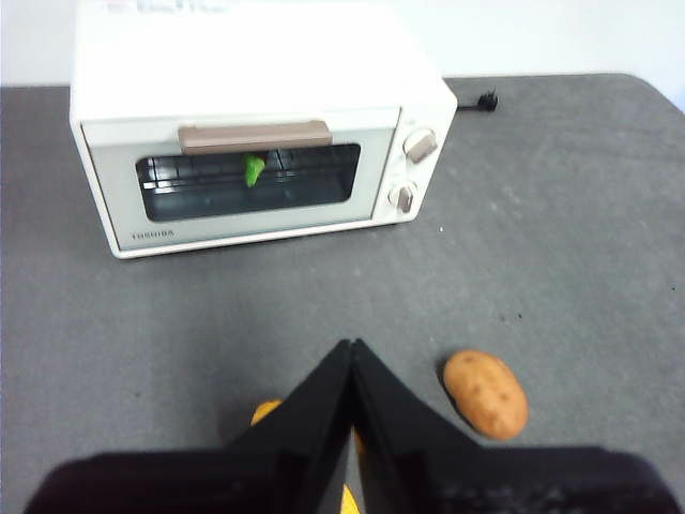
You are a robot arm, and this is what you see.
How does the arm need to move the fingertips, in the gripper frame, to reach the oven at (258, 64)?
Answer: left 3.6 inches, up 3.2 inches and forward 16.2 inches
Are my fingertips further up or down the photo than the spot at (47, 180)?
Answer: down
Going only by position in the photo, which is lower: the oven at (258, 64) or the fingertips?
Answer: the fingertips
